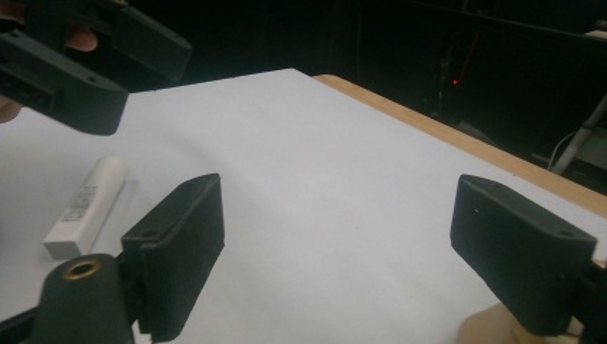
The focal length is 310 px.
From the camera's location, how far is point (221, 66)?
1051 mm

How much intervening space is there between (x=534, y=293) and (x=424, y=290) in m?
0.154

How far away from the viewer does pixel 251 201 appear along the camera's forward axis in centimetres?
26.8

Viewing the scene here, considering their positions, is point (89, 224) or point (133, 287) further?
point (89, 224)

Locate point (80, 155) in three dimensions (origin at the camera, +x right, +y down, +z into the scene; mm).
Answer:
(-211, -16, 292)

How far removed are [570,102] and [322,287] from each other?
1680 millimetres

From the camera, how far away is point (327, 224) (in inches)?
10.04

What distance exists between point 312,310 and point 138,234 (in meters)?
0.152

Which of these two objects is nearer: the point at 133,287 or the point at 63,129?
the point at 133,287

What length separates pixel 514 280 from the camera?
0.075 m

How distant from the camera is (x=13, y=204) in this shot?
234 millimetres

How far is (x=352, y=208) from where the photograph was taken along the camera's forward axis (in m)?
0.274

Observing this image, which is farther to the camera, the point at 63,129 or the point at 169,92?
the point at 169,92

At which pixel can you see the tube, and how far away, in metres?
[88, 208], 0.213 metres

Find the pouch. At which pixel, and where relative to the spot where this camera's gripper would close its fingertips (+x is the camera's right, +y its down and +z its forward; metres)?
(493,324), offset (0.079, 0.064, 0.030)

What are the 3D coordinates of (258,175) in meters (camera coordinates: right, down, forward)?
(-0.044, 0.003, 0.298)

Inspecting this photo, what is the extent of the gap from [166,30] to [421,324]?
9.27 inches

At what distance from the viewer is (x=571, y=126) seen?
55.59 inches

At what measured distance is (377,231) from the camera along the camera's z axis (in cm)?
25.4
